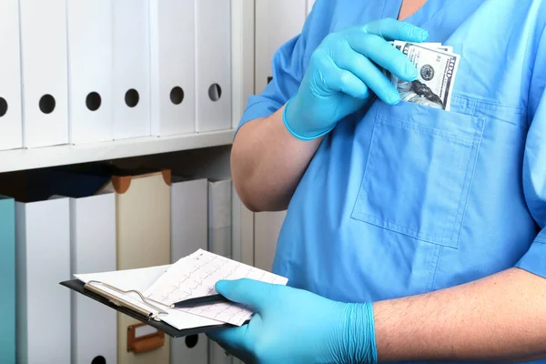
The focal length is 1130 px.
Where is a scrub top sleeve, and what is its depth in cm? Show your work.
Location: (280, 77)
Edges: (237, 129), (312, 12)
Span in pixels = √((312 − 237)² + (129 − 12)²) = 139 px
Real span ≈ 17.4 cm
Distance = focal length × real span ÷ span in pixels = 1130 × 17.4 ÷ 139 = 141.5 cm
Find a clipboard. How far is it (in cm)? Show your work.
Location: (136, 312)
Edges: (60, 283), (227, 327)
Span in pixels = √((227 − 60)² + (327 − 283)²) = 173 px
Real span ≈ 17.8 cm
Distance = focal length × real span ÷ span in pixels = 1130 × 17.8 ÷ 173 = 116.3 cm
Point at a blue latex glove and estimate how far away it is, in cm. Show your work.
Location: (350, 75)
Edges: (287, 126), (416, 26)
Span in pixels = √((416 − 287)² + (126 − 26)²) = 163 px
Real span ≈ 17.5 cm
Distance = focal length × real span ÷ span in pixels = 1130 × 17.5 ÷ 163 = 121.3 cm
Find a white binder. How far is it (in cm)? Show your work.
Location: (219, 217)
Edges: (219, 180), (220, 255)
Span in pixels = √((220 − 219)² + (255 − 180)²) = 75 px
Real span ≈ 12.0 cm
Distance = focal length × real span ÷ span in pixels = 1130 × 12.0 ÷ 75 = 180.8 cm
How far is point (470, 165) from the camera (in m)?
1.174
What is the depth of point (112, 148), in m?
1.576
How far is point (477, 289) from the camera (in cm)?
113.9
